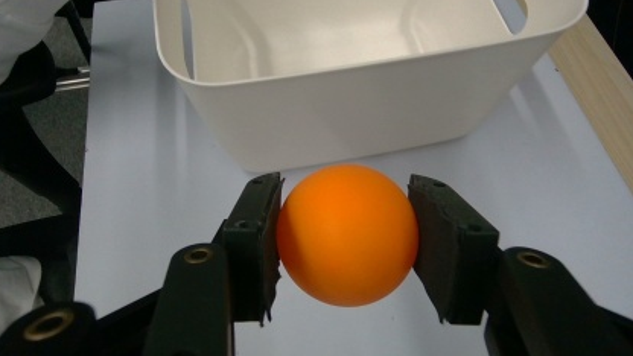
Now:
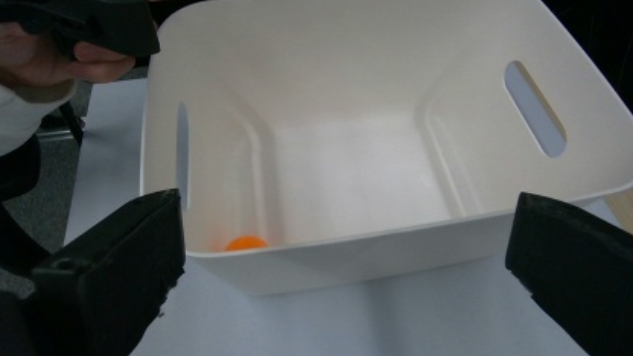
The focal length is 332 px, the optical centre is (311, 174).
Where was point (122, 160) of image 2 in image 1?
[130, 71]
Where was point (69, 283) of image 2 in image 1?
on the gripper
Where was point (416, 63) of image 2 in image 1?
out of view
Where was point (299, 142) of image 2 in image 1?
[292, 49]
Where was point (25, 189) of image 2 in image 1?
[46, 94]
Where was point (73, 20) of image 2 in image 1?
moved
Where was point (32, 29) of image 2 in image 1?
moved
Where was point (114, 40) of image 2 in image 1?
moved
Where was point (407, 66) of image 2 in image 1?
out of view
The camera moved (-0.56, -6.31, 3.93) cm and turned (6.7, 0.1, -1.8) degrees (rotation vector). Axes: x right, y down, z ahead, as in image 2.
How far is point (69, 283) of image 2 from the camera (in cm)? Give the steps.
Same point in image 1: it moves with the camera, so can't triangulate
Estimated depth ≈ 5.4 cm
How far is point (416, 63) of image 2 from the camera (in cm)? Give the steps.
Same point in image 1: out of view, so can't triangulate
Estimated depth ≈ 31.2 cm
